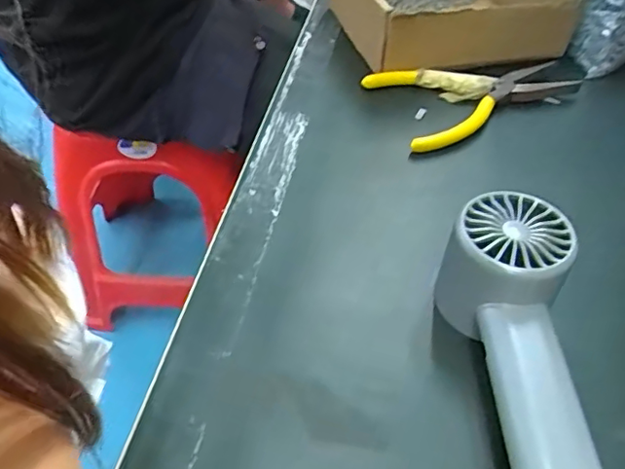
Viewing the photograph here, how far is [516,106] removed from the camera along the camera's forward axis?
43.6 cm

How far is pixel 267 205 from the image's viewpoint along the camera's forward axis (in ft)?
1.174

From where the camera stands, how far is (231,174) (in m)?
0.965

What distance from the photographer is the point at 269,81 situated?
78.5 cm

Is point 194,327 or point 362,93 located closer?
point 194,327

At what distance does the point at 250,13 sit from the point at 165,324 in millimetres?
633

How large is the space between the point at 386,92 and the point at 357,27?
0.118 meters

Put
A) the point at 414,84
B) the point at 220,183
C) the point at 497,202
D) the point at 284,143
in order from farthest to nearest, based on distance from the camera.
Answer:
the point at 220,183 → the point at 414,84 → the point at 284,143 → the point at 497,202

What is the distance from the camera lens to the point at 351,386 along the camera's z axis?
269 mm

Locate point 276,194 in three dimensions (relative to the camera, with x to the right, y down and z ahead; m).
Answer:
(-0.022, -0.025, 0.366)

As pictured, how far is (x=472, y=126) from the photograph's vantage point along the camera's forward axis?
0.408 m

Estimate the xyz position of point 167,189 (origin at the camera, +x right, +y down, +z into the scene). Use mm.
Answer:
(-347, -109, 1428)

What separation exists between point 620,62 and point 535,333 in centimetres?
31.1

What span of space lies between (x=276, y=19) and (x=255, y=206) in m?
0.554

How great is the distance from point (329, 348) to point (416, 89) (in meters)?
0.244

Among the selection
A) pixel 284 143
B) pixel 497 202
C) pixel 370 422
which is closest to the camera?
pixel 370 422

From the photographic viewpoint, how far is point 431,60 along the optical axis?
0.477 m

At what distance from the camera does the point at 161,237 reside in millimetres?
1438

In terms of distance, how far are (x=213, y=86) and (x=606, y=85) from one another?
20.63 inches

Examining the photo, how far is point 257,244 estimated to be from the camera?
33.1 cm

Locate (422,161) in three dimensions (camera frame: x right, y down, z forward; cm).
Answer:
(7.4, -4.9, 39.6)

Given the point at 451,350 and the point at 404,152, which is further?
the point at 404,152

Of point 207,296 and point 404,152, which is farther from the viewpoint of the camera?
point 404,152
